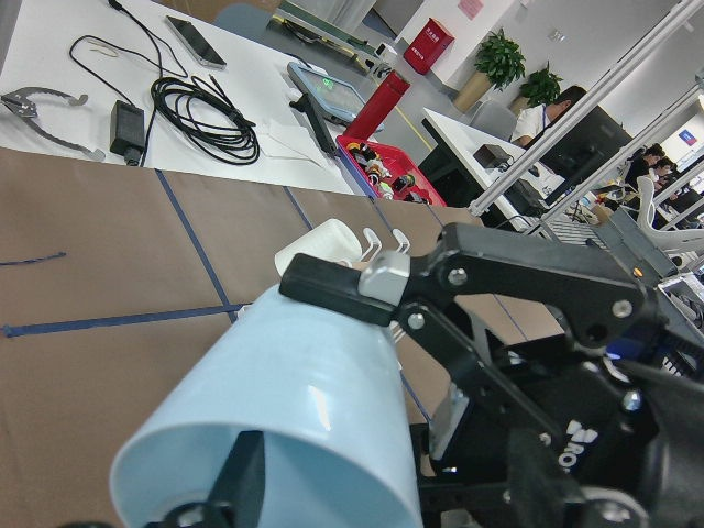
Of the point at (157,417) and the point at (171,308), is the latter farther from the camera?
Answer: yes
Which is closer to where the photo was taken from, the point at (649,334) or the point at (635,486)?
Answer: That would be the point at (635,486).
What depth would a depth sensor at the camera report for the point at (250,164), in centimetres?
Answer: It's 101.2 cm away.
